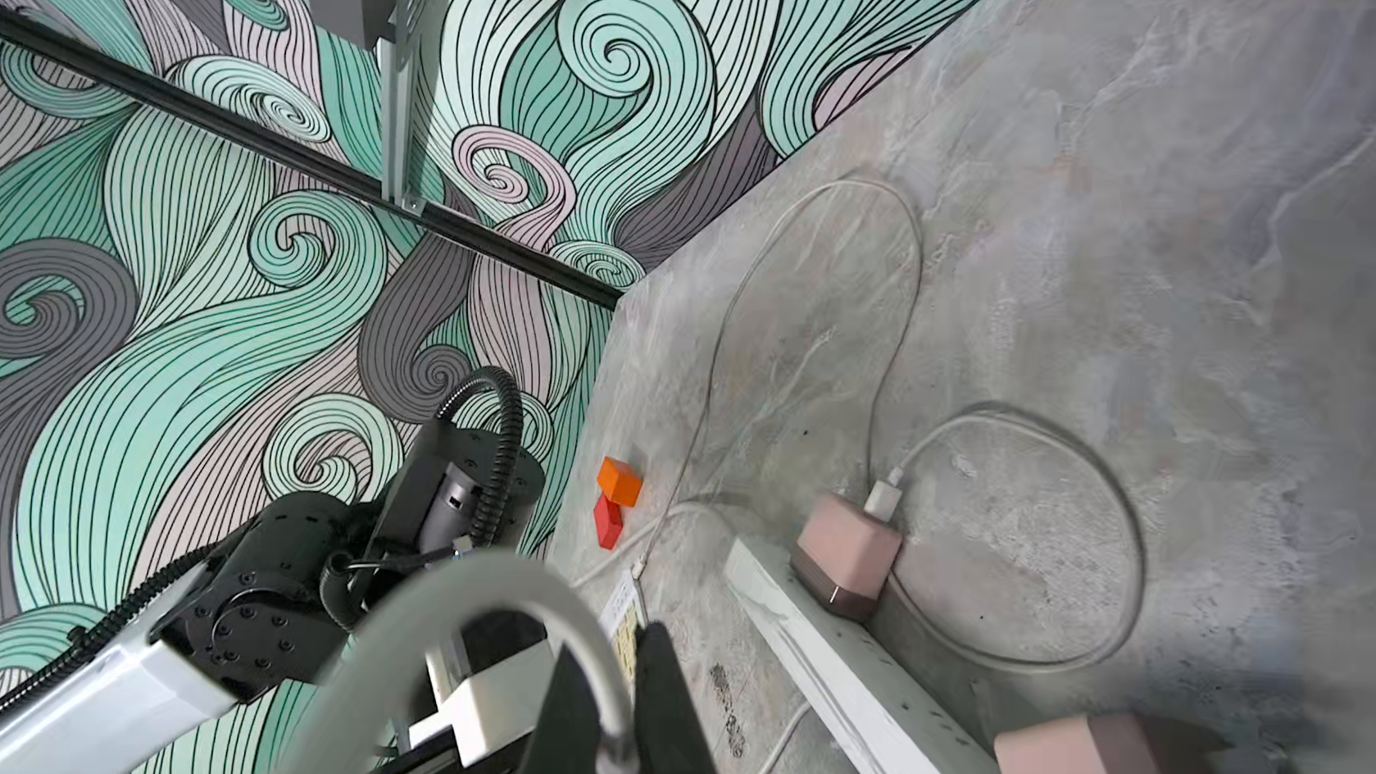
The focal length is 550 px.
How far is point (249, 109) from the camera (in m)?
0.809
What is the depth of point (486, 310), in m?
0.925
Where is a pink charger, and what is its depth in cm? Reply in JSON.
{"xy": [842, 554], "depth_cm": 26.7}
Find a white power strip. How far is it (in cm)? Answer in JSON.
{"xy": [830, 661], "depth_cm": 23.4}
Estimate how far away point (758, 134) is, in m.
0.558
